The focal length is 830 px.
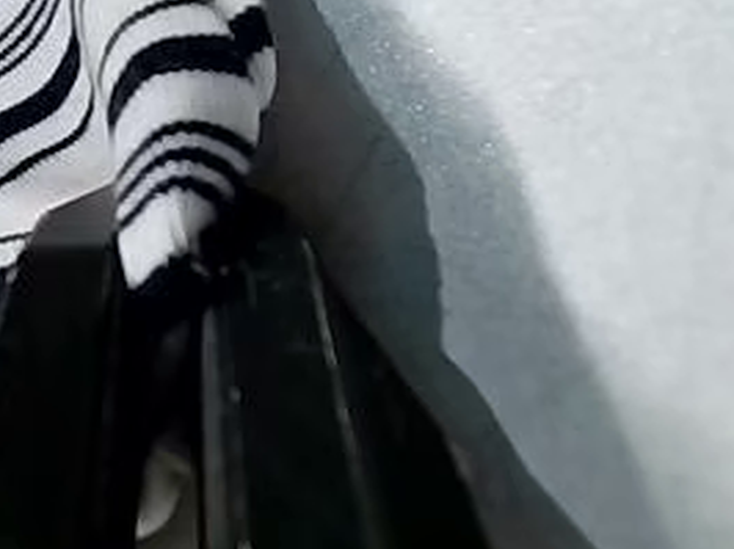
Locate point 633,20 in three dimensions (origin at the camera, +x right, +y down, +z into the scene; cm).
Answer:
(2.3, -2.3, 7.9)

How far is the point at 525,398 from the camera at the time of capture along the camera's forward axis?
0.270 ft

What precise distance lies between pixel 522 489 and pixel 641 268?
22mm

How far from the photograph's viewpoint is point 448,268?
0.085 m

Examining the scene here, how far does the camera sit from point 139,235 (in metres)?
0.073

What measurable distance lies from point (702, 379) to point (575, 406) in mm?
10

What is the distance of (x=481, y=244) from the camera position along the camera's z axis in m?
0.084

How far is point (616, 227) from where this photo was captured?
0.080 meters

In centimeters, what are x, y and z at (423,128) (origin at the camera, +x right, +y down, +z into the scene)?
(0.6, -1.5, 8.6)

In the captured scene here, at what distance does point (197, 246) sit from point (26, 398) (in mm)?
20

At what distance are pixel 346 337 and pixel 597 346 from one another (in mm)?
25

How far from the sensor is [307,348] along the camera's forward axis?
6.6 cm

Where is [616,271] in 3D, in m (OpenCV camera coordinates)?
(0.021, -0.001, 0.080)

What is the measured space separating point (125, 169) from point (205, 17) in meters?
0.018

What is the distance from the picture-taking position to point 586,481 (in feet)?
0.264

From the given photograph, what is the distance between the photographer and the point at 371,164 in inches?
3.48

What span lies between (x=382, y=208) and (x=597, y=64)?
0.95 inches

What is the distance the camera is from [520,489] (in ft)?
0.270
